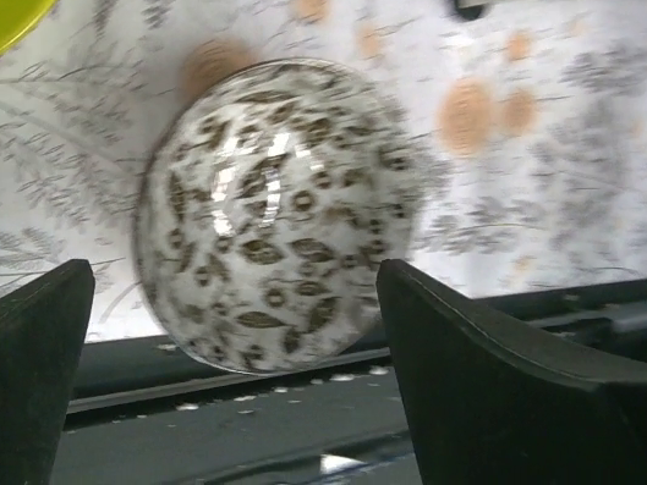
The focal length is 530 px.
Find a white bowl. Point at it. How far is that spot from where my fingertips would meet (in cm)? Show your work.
Where the fingertips would meet: at (238, 263), depth: about 14.9 cm
White bowl: at (280, 198), depth: about 22.4 cm
Forward = object depth - fingertip depth = 22.4 - 14.9 = 7.5 cm
Right of the fingertips: about 1.7 cm
Down from the fingertips: about -1.8 cm
Distance = sqrt(forward^2 + right^2 + down^2) = sqrt(7.5^2 + 1.7^2 + (-1.8)^2) = 7.9 cm
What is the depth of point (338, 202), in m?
0.227
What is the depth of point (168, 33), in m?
0.216
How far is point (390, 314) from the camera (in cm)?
14.0
